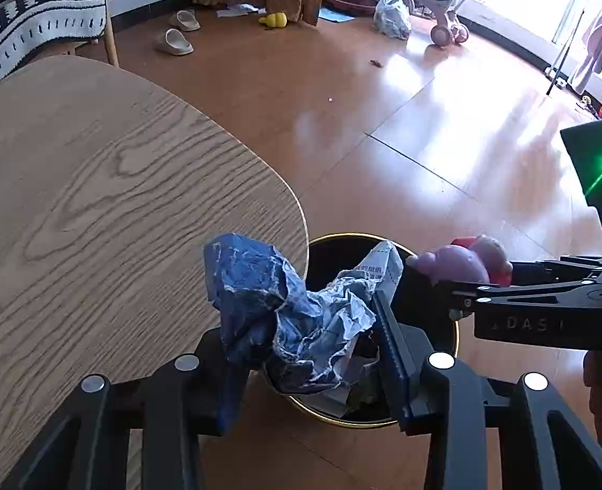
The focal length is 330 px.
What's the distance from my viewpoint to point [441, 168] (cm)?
93.6 cm
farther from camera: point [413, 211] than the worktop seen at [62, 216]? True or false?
true
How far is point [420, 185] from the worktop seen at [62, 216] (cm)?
88.0 cm
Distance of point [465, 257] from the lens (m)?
0.204 m
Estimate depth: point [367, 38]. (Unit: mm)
1523 mm
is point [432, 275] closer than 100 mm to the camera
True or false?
false
